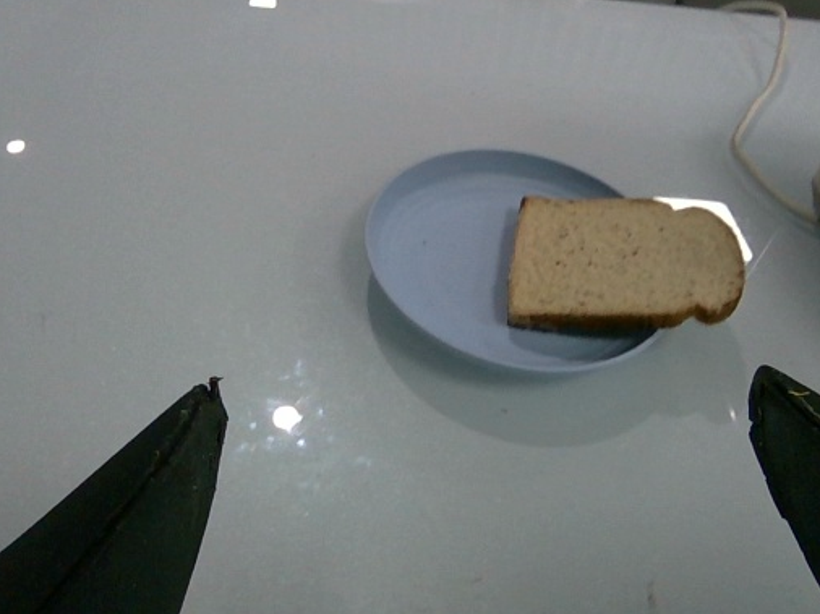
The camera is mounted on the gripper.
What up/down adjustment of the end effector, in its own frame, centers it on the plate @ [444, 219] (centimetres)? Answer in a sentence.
In the tool frame, the vertical correction needed to align with the plate @ [444, 219] is 14.6 cm down.
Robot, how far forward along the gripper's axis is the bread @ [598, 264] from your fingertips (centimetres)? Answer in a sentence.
Moving straight along its axis, the tool tip reaches the level of the bread @ [598, 264] after 24.9 cm.
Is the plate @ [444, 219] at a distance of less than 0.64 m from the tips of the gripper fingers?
yes
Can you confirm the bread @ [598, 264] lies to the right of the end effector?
yes
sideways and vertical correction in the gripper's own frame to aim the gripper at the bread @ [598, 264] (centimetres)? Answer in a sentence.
The sideways and vertical offset from the gripper's axis to the bread @ [598, 264] is 10.4 cm right and 13.8 cm down.
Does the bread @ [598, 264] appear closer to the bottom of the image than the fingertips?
No.
